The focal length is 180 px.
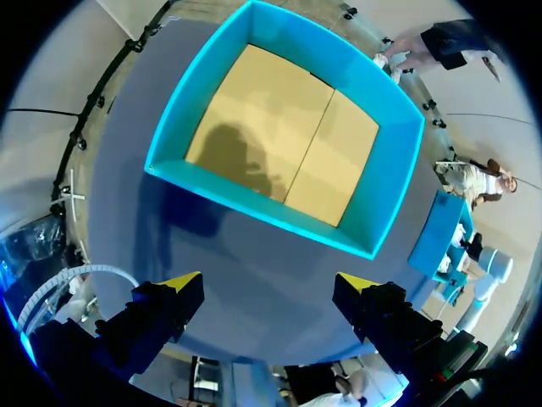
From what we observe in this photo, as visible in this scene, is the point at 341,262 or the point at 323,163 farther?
the point at 341,262

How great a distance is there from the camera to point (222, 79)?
26.9 cm

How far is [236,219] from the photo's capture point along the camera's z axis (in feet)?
1.162

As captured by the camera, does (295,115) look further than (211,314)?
No

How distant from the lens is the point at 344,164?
0.359 meters

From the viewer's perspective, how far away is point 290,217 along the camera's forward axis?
26.5 cm

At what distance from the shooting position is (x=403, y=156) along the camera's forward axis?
25.9 cm

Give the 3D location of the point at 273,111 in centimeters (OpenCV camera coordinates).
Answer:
(0.8, -18.3, 30.6)

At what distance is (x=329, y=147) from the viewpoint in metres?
0.344

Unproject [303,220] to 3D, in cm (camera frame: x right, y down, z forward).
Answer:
(5.5, 2.1, 28.8)

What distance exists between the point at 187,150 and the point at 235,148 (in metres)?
0.093

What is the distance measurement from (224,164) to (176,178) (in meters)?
0.145

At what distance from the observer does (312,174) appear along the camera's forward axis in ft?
1.158

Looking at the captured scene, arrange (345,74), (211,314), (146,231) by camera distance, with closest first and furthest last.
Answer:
(345,74) < (146,231) < (211,314)

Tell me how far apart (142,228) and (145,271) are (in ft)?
0.396

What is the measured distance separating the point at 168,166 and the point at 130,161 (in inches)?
6.85

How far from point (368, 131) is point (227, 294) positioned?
52.2 centimetres

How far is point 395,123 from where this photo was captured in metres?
0.290

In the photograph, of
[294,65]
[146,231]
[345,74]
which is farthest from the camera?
[146,231]

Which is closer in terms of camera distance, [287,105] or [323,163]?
[287,105]

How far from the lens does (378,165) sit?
326mm

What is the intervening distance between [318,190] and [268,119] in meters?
0.176

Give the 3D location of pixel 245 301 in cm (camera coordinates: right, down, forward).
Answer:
(-6.3, 24.1, 41.5)
